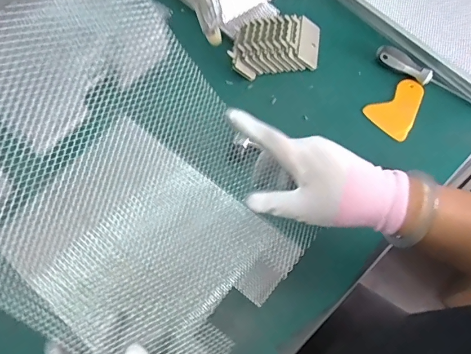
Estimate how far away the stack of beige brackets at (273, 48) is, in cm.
63.2
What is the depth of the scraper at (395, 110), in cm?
58.9
